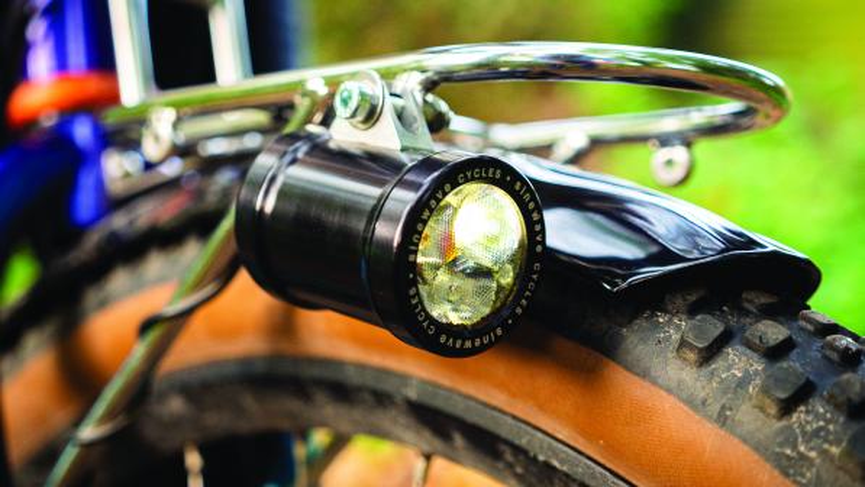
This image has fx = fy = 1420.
Could you estimate how far the spot at pixel (357, 289) is from the camera? Use inches. Round it. Number only.

13

Could you estimate how far the black cylindrical lamp body is from the camera? Use inches. Round it. Number only.

13

Could you estimate how far the glossy black fender is from the camera? Use inches. Round it. Number only.

14

Could you estimate how far the lamp lens is from the camera? Use inches. Round it. Number only.

13

Could you estimate how far the curved chrome tubing near (533, 65) is from the camera? Use inches. Round it. Number only.

14

